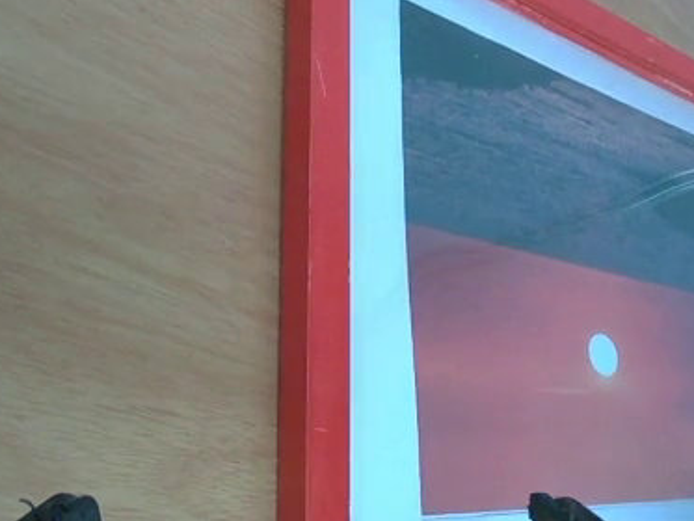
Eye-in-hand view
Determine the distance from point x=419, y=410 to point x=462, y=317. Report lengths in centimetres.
About 5.4 centimeters.
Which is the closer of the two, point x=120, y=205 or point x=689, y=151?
Point x=120, y=205.
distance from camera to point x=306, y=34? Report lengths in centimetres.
About 31.8 centimeters.
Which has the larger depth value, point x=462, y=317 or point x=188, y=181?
Point x=462, y=317.
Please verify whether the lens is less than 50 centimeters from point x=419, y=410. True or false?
True.
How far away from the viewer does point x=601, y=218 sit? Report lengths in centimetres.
About 44.6 centimeters.
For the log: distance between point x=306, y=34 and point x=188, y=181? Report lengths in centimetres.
About 8.8 centimeters.
